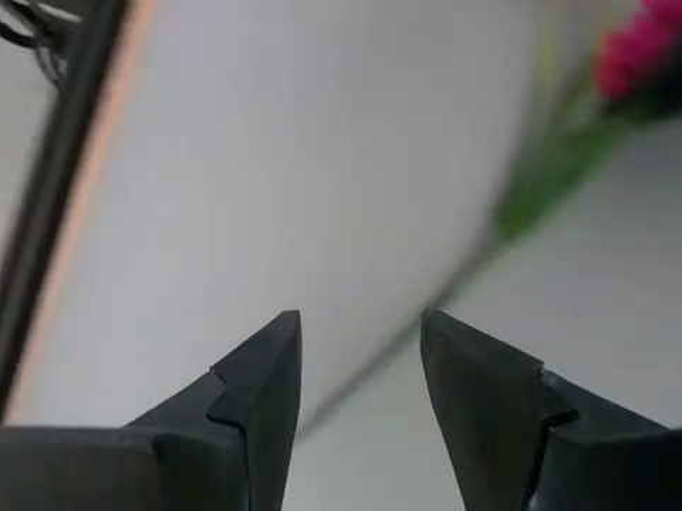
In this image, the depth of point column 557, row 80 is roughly 0.274 meters.
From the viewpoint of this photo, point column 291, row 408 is 0.089 meters away.
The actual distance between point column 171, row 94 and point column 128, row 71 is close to 0.030 meters.
